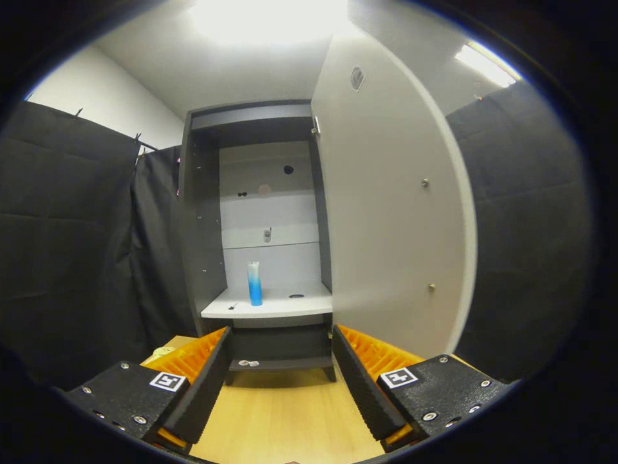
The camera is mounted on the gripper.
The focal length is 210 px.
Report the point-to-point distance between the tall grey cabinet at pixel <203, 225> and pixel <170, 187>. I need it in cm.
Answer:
73.0cm
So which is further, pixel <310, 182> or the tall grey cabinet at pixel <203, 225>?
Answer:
Pixel <310, 182>
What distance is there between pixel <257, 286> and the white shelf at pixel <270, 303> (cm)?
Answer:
6.1cm
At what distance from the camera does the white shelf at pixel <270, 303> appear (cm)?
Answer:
50.5cm
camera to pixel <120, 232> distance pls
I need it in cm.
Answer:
79.7cm
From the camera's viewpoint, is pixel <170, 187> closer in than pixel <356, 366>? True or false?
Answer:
False
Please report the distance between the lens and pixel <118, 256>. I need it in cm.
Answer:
74.6cm
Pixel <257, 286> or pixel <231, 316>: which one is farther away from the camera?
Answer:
Pixel <257, 286>
